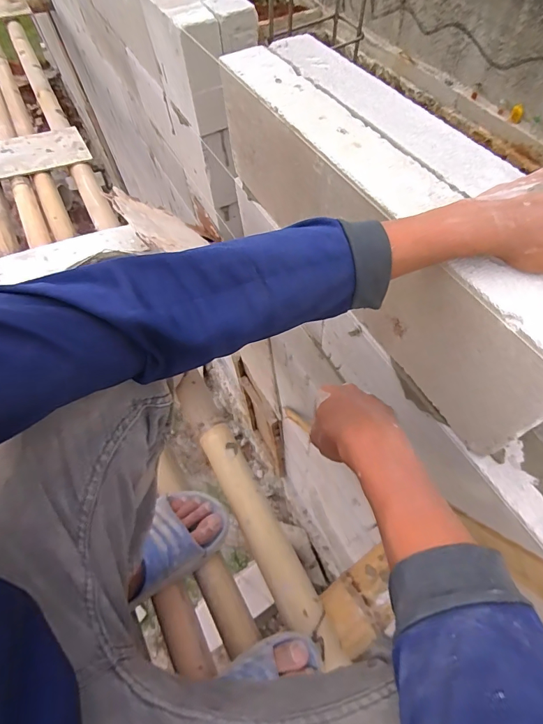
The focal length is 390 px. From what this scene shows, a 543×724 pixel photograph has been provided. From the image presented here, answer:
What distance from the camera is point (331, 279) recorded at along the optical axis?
28.1 centimetres

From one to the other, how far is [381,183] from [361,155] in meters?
0.053

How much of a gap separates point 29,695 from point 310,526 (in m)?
2.181

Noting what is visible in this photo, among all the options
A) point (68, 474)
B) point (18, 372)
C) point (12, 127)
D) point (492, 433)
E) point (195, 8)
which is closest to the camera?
point (18, 372)

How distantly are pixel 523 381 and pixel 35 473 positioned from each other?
1.300 feet

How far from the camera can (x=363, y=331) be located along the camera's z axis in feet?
1.739

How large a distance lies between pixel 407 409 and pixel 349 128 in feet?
1.167

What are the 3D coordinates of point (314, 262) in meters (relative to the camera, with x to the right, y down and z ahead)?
(0.033, -0.079, 0.276)

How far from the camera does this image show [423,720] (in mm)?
224

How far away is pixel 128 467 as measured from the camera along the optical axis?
36.2 centimetres

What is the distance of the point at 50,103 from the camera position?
135.9cm

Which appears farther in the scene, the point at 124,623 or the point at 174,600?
the point at 174,600

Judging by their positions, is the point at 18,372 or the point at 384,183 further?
the point at 384,183

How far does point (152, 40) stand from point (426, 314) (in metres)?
0.814

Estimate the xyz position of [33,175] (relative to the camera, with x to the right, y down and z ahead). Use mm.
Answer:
(-705, -584, 1139)

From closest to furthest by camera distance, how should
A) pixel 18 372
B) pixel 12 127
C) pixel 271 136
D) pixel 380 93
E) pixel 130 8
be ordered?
pixel 18 372
pixel 380 93
pixel 271 136
pixel 130 8
pixel 12 127

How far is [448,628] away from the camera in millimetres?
233

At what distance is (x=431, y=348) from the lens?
411 mm

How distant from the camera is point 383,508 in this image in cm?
29.8

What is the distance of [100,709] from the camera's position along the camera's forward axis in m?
0.356

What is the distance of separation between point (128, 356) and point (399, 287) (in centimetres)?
28.2

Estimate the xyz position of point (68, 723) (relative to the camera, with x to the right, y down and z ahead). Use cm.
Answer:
(-12.6, 22.0, 30.2)

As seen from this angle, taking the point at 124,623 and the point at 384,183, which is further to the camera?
the point at 124,623
